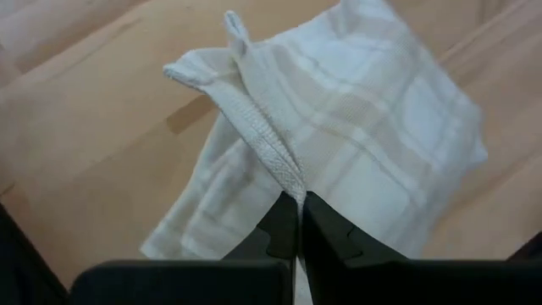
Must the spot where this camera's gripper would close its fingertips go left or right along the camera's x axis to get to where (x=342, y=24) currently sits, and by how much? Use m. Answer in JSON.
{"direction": "right", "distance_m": 0.046}

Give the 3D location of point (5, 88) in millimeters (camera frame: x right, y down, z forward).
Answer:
(-216, -54, 219)

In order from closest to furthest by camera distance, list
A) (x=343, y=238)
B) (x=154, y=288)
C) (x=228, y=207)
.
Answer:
(x=154, y=288)
(x=343, y=238)
(x=228, y=207)

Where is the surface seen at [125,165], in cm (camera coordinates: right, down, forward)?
(-12.4, 0.9, 22.9)

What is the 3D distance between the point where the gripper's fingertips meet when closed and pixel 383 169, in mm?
99

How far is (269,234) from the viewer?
6.9 centimetres

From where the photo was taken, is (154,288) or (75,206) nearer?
(154,288)

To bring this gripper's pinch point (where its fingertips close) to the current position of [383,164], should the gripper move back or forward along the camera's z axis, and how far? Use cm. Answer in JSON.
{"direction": "forward", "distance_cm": 7.5}

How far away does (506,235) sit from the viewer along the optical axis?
0.26 metres

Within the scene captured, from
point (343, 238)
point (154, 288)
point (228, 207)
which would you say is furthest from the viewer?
point (228, 207)

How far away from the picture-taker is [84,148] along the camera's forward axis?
225 millimetres

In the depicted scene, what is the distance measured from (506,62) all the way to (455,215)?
158 mm

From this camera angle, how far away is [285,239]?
0.07 meters

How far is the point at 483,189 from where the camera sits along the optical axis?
261mm

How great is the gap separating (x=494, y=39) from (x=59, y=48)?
39.4 centimetres

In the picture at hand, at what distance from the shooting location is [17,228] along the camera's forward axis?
218 millimetres

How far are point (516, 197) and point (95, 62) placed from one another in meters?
0.40

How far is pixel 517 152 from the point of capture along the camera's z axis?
26.4 centimetres

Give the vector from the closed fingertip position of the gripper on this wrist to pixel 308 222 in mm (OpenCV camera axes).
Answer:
(1, 1, -25)

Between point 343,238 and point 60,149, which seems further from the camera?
point 60,149

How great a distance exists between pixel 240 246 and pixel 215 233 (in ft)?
0.55

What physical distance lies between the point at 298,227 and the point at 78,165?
220 millimetres

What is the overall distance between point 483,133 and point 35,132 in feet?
1.31

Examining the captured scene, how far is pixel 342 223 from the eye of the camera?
77 millimetres

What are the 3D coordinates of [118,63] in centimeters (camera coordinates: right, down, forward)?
(-13.0, -7.7, 22.9)

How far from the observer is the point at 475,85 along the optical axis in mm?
261

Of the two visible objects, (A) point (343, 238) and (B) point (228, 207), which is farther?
(B) point (228, 207)
